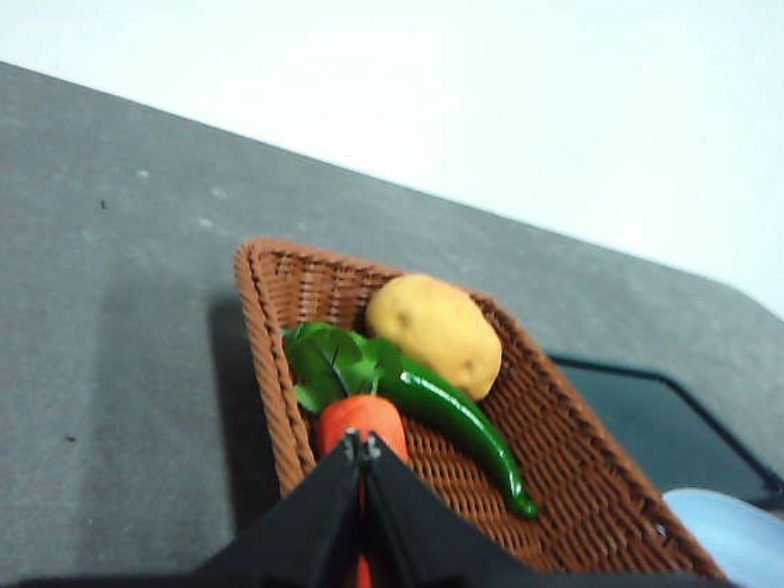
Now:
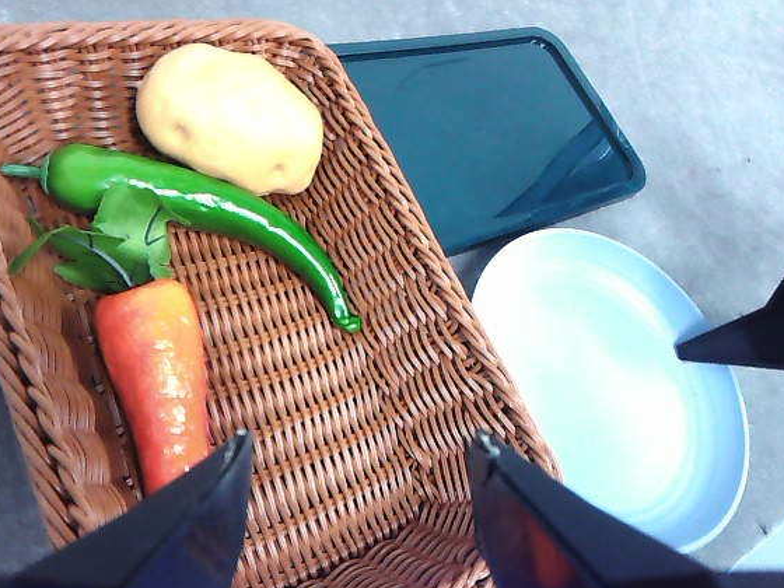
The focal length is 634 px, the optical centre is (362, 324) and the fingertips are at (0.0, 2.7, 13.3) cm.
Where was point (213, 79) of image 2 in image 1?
[429, 289]
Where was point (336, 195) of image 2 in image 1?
[510, 405]
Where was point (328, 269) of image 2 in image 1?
[506, 454]
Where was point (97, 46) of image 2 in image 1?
[347, 269]
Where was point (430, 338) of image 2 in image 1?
[615, 517]
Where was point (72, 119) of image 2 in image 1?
[313, 316]
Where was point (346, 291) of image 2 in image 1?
[523, 479]
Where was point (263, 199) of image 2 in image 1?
[454, 388]
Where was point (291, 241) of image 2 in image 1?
[475, 421]
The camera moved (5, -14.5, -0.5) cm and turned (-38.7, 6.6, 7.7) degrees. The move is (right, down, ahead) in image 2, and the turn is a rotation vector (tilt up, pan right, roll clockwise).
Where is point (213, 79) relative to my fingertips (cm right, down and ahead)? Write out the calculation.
In image 1: (429, 289)
Lens distortion: small
Corrected for the turn = (429, 289) rotated by (38.7, -6.6, -7.7) degrees = (319, -249)
Parallax in y = -249 − 79 = -328 px
Pixels from centre = -249 − 324 = -573 px
Depth = (focal length × move down − pixels from centre × move ahead) ÷ parallax = (634 × (-14.5) − (-573) × (-0.5)) ÷ (-328) = (-9193 − 286.5) ÷ (-328) = -9479.5 ÷ (-328) = 28.9 cm
Right of the camera = (x − centre x) × depth ÷ focal length = (213 − 362) × 28.9 ÷ 634 = -6.8 cm
Down from the camera = (y − centre y) × depth ÷ focal length = (79 − 324) × 28.9 ÷ 634 = -11.2 cm
From the fingertips = (right, down, depth) − fingertips = (-6.8, -11.2, 28.9) − (0.0, 2.7, 13.3) = (-6.8, -13.9, 15.6) cm
If I closed now, would that point be between the fingertips? no
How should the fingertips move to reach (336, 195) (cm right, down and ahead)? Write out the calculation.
In image 1: (510, 405)
Lens distortion: small
Corrected for the turn = (510, 405) rotated by (38.7, -6.6, -7.7) degrees = (429, -79)
Parallax in y = -79 − 195 = -274 px
Pixels from centre = -79 − 324 = -403 px
Depth = (focal length × move down − pixels from centre × move ahead) ÷ parallax = (634 × (-14.5) − (-403) × (-0.5)) ÷ (-274) = (-9193 − 201.5) ÷ (-274) = -9394.5 ÷ (-274) = 34.3 cm
Right of the camera = (x − centre x) × depth ÷ focal length = (336 − 362) × 34.3 ÷ 634 = -1.4 cm
Down from the camera = (y − centre y) × depth ÷ focal length = (195 − 324) × 34.3 ÷ 634 = -7.0 cm
From the fingertips = (right, down, depth) − fingertips = (-1.4, -7.0, 34.3) − (0.0, 2.7, 13.3) = (-1.4, -9.7, 21.0) cm
If I closed now, would that point be between the fingertips? no
